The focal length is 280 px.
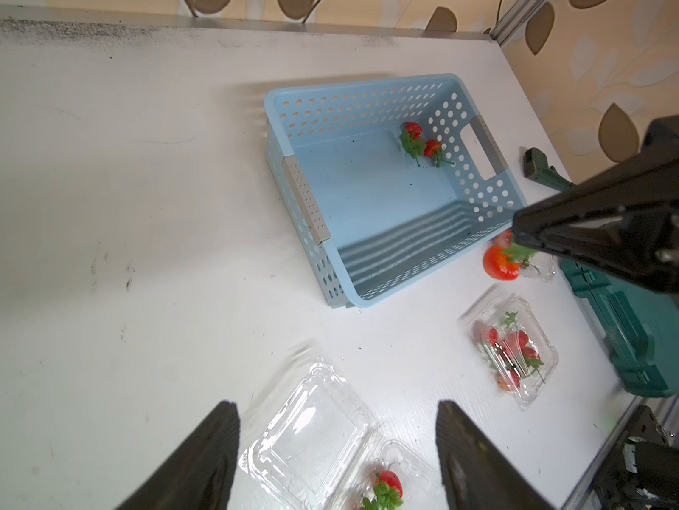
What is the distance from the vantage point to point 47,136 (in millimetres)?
261

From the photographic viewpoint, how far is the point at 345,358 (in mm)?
309

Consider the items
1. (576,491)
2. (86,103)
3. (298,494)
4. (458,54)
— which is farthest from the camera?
(458,54)

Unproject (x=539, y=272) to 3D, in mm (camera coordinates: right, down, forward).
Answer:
(301, 24, 429)

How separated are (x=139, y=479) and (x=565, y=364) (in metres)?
0.546

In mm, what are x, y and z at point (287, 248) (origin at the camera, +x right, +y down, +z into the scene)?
(-58, -7, 319)

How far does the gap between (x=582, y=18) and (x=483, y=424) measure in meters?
0.750

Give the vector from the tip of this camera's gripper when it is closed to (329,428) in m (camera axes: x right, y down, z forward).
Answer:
(-0.010, 0.111, 0.188)

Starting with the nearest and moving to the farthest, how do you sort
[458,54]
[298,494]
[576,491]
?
1. [298,494]
2. [576,491]
3. [458,54]

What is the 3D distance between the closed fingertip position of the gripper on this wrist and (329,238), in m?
0.167

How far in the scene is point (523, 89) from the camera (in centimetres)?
68.4

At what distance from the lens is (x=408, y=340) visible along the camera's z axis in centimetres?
34.4

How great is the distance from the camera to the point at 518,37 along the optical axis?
66.7 centimetres

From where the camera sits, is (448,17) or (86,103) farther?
(448,17)

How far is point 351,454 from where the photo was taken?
284 mm

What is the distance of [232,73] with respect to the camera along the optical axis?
35.7 cm

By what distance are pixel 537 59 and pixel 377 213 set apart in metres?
0.609

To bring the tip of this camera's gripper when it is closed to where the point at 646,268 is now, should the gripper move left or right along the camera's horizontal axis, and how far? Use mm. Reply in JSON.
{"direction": "right", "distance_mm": 162}

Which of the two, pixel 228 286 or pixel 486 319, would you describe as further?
pixel 486 319

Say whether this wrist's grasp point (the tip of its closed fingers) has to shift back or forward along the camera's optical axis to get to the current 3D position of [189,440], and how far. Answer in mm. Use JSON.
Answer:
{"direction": "back", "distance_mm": 20}

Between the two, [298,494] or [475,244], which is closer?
[298,494]

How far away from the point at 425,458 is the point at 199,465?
318mm

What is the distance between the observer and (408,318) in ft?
1.159

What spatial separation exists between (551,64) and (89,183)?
86.1cm

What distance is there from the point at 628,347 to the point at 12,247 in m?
0.769

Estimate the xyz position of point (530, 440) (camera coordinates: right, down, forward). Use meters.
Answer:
(0.249, 0.227, 0.372)

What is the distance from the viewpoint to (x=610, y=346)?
19.27 inches
